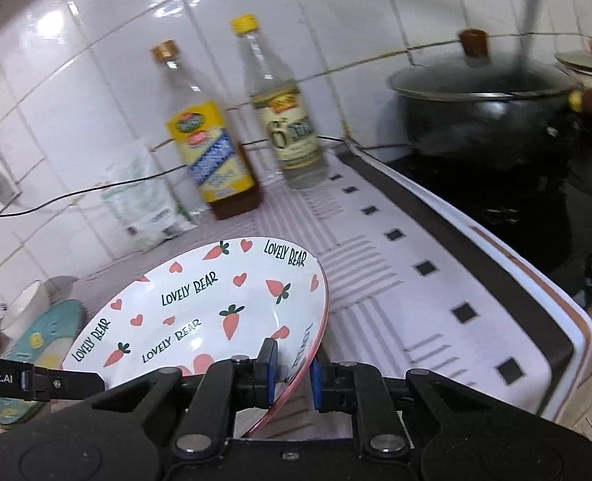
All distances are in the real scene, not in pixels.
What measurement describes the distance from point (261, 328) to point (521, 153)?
0.965 feet

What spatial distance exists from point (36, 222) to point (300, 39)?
52.2 cm

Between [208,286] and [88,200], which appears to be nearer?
[208,286]

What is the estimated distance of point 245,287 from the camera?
223 mm

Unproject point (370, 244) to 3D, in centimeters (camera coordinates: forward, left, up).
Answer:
(30.3, -6.9, -0.3)

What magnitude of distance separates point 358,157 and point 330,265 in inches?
9.17

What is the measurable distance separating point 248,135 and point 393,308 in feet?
1.161

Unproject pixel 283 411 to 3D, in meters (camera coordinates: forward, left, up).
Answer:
(0.192, 0.008, -0.110)

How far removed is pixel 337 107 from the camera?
19.16 inches

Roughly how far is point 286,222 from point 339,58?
0.913 feet

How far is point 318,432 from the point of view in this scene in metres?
0.172

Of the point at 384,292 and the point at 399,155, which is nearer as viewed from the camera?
the point at 384,292

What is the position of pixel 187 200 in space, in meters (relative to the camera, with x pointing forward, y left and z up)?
(0.497, 0.169, 0.065)

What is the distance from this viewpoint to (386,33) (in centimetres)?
43.8

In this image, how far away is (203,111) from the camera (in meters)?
0.372

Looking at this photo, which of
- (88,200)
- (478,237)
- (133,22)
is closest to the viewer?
(478,237)

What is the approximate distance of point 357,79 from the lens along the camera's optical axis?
47.0 centimetres

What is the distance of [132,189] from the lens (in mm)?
425

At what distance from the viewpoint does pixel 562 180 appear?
0.329 metres

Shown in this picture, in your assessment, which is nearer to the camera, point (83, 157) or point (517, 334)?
point (517, 334)

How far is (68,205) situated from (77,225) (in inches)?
1.53

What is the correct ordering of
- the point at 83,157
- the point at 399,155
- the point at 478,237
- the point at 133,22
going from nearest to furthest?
the point at 478,237 → the point at 133,22 → the point at 83,157 → the point at 399,155

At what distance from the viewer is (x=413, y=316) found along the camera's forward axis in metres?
0.218
